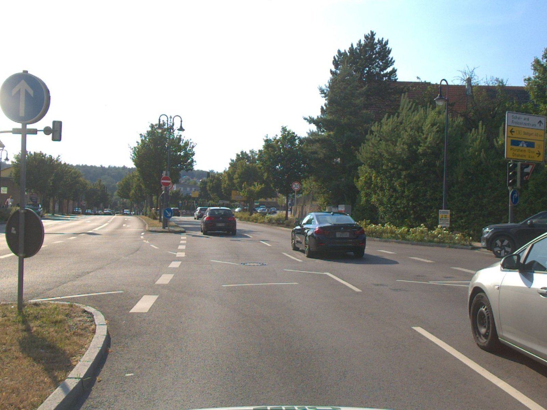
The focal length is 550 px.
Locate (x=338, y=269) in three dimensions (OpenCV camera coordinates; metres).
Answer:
(1.60, 1.52, 13.66)

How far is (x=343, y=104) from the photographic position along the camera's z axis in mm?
41505

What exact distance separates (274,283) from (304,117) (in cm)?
3271

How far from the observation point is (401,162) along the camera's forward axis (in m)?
29.3

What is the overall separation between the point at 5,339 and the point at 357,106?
44732 mm

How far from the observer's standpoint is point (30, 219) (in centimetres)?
4966

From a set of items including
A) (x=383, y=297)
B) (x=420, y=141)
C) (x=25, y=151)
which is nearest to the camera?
(x=383, y=297)

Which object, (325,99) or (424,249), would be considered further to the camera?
(325,99)

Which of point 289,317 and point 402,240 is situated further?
point 402,240

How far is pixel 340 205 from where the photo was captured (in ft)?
125

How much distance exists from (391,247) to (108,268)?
493 inches

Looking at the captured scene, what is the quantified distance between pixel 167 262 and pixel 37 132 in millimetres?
27680

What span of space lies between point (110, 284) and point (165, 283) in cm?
104

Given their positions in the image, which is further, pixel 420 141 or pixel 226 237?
pixel 420 141

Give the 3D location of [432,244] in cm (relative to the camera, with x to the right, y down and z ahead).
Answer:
(678, 159, 2357)

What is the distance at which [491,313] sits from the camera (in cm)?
608

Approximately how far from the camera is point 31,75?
7175 mm

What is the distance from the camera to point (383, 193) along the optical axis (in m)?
31.7

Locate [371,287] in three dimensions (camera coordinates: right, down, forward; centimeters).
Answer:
(188, 152, 1060)

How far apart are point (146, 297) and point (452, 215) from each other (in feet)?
68.2

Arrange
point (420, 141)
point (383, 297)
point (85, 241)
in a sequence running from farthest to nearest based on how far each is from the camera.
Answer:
point (420, 141) > point (85, 241) > point (383, 297)

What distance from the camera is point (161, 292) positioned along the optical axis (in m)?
9.54

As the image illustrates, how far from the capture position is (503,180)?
24.2 m
